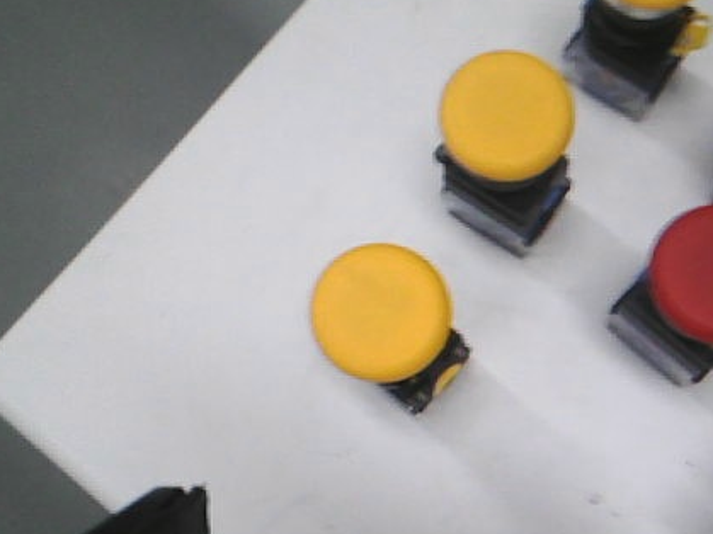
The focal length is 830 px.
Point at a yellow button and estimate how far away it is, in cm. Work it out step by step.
Pixel: (506, 109)
Endpoints: (441, 116), (574, 116)
Size in pixels = 574 − 441 = 133 px
True size ≈ 3.7 cm
Distance = focal length × true size / size in pixels = 830 × 3.7 / 133 = 23.1 cm
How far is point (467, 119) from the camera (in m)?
0.231
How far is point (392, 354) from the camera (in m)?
0.218
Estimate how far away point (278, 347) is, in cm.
29.6
